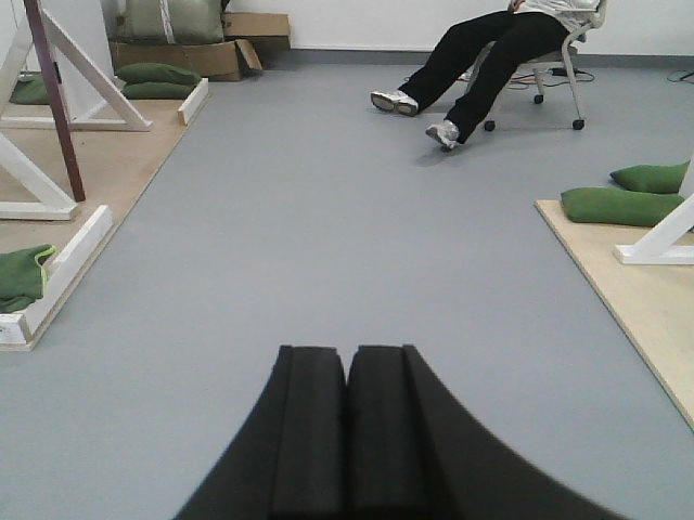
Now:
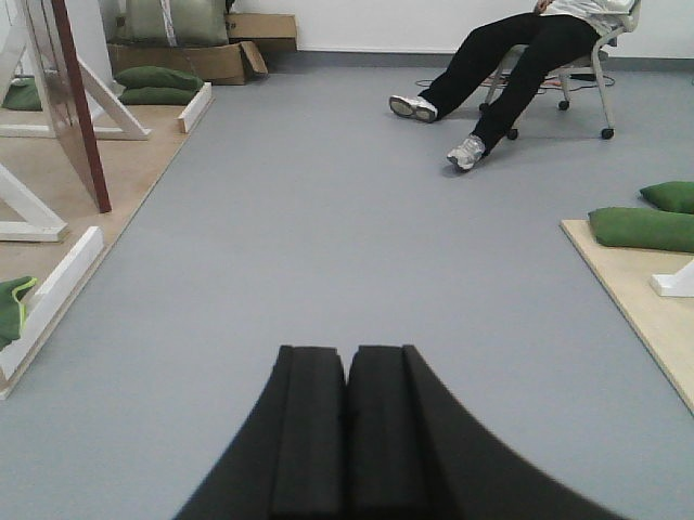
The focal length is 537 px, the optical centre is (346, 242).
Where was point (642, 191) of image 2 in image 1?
[612, 174]
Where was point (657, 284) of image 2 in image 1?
[619, 253]
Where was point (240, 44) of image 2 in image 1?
[235, 42]
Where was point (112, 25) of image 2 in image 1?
[112, 24]
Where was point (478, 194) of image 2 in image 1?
[460, 178]
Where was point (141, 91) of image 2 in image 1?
[142, 86]
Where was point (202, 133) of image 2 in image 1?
[200, 125]
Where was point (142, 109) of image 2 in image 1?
[143, 103]
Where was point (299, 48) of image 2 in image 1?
[292, 46]
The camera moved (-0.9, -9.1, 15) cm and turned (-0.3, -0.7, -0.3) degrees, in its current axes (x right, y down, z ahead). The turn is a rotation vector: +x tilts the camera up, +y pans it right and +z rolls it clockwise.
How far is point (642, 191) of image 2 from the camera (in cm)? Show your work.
Same point in image 1: (612, 174)
Lens distortion: small
Without the rotation = (612, 174) rotated by (0.3, 0.7, 0.3) degrees = (621, 172)
Shift in x = 621 - 642 = -21 px
Pixels from centre = 621 - 346 = 275 px
Depth = (focal length * move right - pixels from centre * move ahead) / shift = (537 * (-0.9) - 275 * 15) / (-21) = (-483.3 - 4125) / (-21) = -4608.3 / (-21) = 219.4 cm
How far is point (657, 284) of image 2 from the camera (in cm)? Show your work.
Same point in image 1: (619, 253)
Lens distortion: small
Without the rotation = (619, 253) rotated by (0.3, 0.7, 0.3) degrees = (627, 252)
Shift in y = 252 - 284 = -32 px
Pixels from centre = 252 - 242 = 10 px
Depth = (focal length * move down - pixels from centre * move ahead) / shift = (537 * (-9.1) - 10 * 15) / (-32) = (-4886.7 - 150) / (-32) = -5036.7 / (-32) = 157.4 cm
